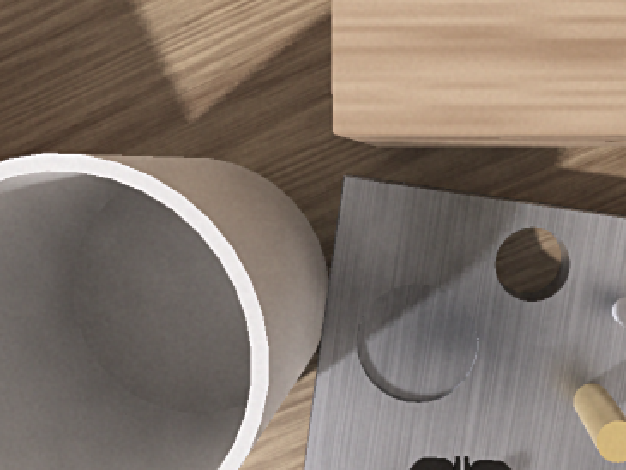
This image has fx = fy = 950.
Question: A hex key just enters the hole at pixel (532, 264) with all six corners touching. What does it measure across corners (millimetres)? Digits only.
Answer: 19

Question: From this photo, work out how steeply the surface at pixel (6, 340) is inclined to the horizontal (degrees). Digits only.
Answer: 90

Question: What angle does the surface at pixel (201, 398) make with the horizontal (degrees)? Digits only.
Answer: 0

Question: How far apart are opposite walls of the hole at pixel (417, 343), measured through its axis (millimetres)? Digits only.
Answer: 31

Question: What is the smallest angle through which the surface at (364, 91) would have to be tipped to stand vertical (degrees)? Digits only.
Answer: 90

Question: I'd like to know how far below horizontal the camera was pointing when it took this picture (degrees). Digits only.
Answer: 81

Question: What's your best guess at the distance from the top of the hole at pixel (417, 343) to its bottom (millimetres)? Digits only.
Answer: 3

